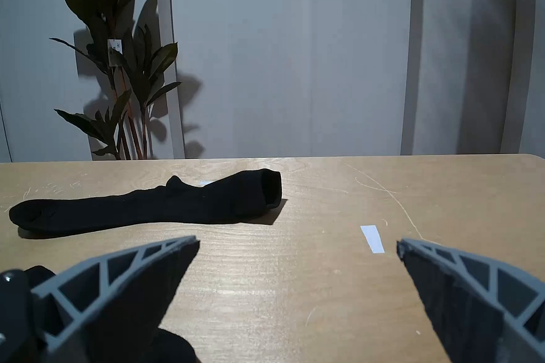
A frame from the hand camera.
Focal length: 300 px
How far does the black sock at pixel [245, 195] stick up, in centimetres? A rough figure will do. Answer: Roughly 4 centimetres.
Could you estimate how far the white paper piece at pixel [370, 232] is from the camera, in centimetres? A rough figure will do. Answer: Roughly 28 centimetres.
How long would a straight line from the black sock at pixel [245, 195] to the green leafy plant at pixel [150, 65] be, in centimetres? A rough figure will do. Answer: Roughly 146 centimetres.
